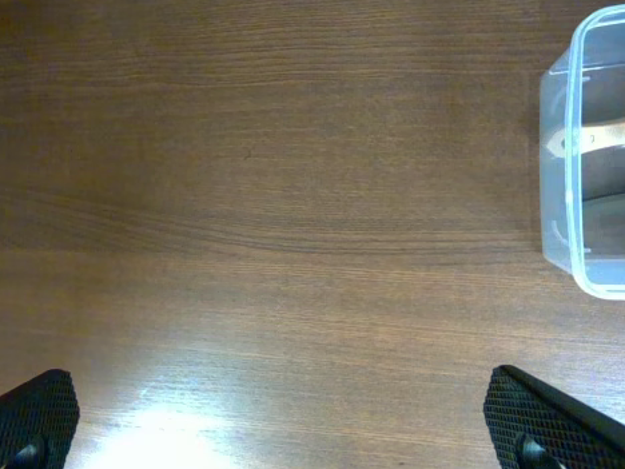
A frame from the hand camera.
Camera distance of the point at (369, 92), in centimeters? ~41 cm.
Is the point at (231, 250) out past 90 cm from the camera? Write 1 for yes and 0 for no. 0
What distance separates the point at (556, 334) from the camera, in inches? ~15 in.
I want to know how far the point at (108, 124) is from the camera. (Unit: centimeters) ~46 cm.
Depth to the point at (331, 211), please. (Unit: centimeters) ~42 cm.
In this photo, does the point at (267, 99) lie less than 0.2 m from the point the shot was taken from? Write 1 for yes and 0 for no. 0
